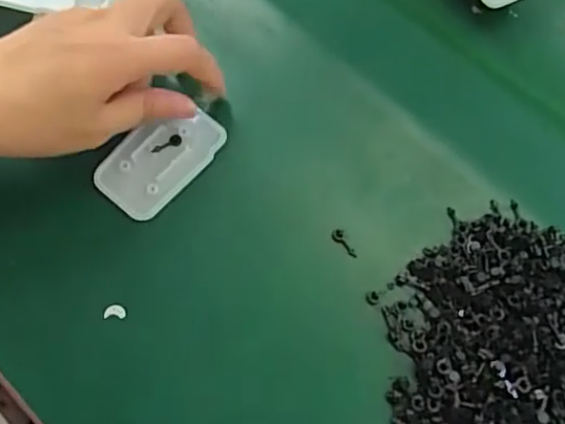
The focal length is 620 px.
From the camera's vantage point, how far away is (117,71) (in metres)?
0.285

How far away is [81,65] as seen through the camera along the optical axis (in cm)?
27.8

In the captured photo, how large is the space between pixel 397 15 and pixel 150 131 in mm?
173

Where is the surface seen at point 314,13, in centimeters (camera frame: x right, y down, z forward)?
(2.2, -13.4, 40.8)

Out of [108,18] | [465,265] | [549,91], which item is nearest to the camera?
[108,18]

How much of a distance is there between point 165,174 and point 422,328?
0.155m

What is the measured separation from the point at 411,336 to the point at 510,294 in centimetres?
5.2

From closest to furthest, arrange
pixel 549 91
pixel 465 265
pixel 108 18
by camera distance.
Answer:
pixel 108 18
pixel 465 265
pixel 549 91

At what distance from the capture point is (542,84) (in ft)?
1.200

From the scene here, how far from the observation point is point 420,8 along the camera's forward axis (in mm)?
384

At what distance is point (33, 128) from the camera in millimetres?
281

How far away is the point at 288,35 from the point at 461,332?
198 millimetres

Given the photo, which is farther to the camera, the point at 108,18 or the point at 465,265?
the point at 465,265

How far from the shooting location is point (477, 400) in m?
0.301

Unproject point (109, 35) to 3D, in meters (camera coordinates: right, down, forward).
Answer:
(-0.080, -0.082, 0.283)

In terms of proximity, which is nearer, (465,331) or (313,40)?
(465,331)

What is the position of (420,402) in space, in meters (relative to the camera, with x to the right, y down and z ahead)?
(0.065, 0.088, 0.305)

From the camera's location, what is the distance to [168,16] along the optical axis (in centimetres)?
32.2

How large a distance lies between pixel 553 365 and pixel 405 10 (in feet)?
0.729

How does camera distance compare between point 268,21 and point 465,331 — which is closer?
point 465,331

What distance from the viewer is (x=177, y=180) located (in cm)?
33.7

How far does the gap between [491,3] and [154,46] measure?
20.4cm

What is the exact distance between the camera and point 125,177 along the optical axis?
0.339 metres
